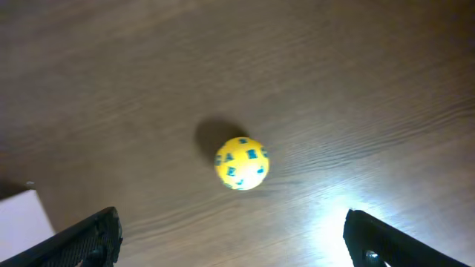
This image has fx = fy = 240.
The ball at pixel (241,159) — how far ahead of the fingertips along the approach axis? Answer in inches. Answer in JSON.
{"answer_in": 6.5}
